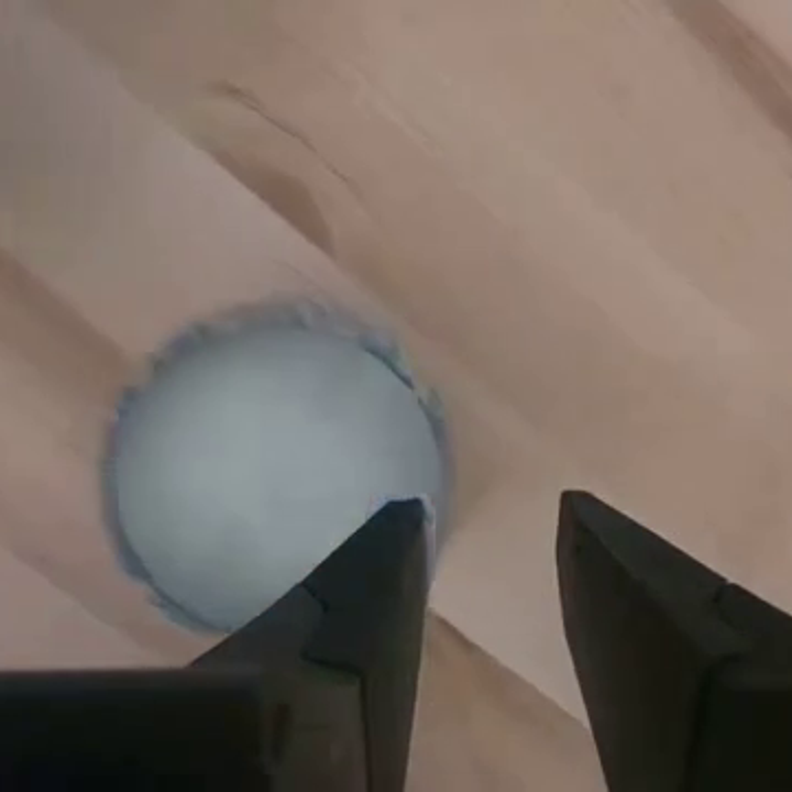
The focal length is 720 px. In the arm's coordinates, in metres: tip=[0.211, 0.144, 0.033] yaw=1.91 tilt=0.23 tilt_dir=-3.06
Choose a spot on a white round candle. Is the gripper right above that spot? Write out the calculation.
White round candle: at (271, 460)
Where the gripper would land: (464, 454)
Error right in the image ≈ -0.041 m
Error up in the image ≈ 0.001 m
Image right, in the arm's axes = (cos(yaw), sin(yaw)) = (cos(1.91), sin(1.91)) = (-0.333, 0.943)
Image up, in the arm's axes = (-sin(yaw), cos(yaw)) = (-0.943, -0.333)
Move = error right * image right + error up * image up = -0.041 * (-0.333, 0.943) + 0.001 * (-0.943, -0.333) = (0.013, -0.039) m
Target = tip + move = (0.211, 0.144) + (0.013, -0.039) = (0.224, 0.105) m
Distance to move = sqrt(0.013^2 + (-0.039)^2) = 0.041 m
Lined up (within 0.02 m)? 0.041 >= 0.02, so no
